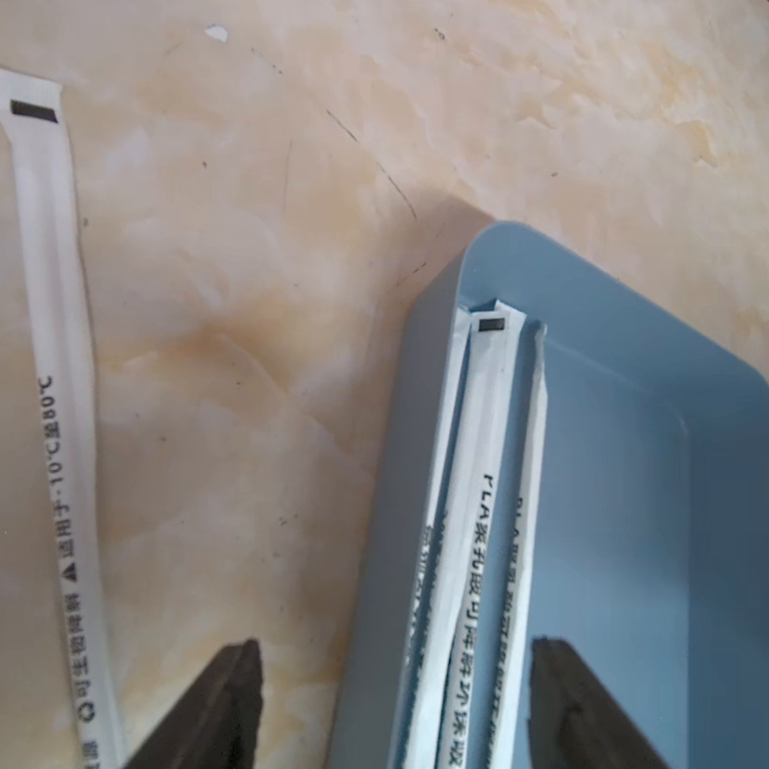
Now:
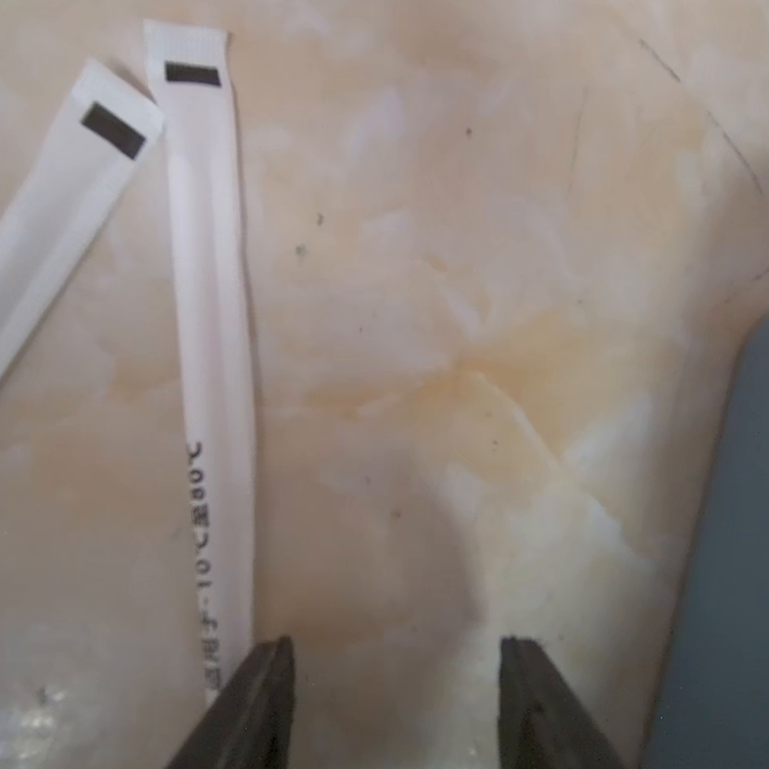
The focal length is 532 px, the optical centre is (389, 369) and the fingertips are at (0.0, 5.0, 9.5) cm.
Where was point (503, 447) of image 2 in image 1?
[244, 386]
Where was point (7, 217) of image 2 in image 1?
out of view
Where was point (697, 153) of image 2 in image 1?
[372, 188]
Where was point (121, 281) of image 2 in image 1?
out of view
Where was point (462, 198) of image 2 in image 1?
[201, 210]
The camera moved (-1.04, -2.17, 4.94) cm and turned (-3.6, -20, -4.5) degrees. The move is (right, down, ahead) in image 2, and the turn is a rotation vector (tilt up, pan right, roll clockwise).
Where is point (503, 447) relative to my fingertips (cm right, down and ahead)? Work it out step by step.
Same point in image 1: (244, 386)
Lens distortion: small
With the camera's turn undone = (244, 386) rotated by (3.6, 20, 4.5) degrees = (434, 348)
Shift in y = 348 - 447 = -99 px
Pixels from centre = 348 - 369 = -21 px
Depth = (focal length * move down - pixels from centre * move ahead) / shift = (532 * (-2.17) - (-21) * 4.94) / (-99) = (-1154.44 - (-103.74)) / (-99) = -1050.7 / (-99) = 10.6 cm
Right of the camera = (x - centre x) * depth / focal length = (503 - 389) * 10.6 / 532 = 2.3 cm
Down from the camera = (y - centre y) * depth / focal length = (447 - 369) * 10.6 / 532 = 1.6 cm
Offset = (right, down, depth) - fingertips = (2.3, 1.6, 10.6) - (0.0, 5.0, 9.5) = (2.3, -3.4, 1.1) cm
Would closing now pinch that exact spot? no
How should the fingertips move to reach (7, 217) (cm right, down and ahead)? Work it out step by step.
Same point in image 1: out of view, so can't triangulate
Depth by eye ~ 9.5 cm
Right of the camera ~ -6.8 cm
Down from the camera ~ -2.5 cm
Offset = (right, down, depth) - fingertips = (-6.8, -2.5, 9.5) - (0.0, 5.0, 9.5) = (-6.8, -7.5, 0.0) cm
Would closing now pinch that exact spot? no
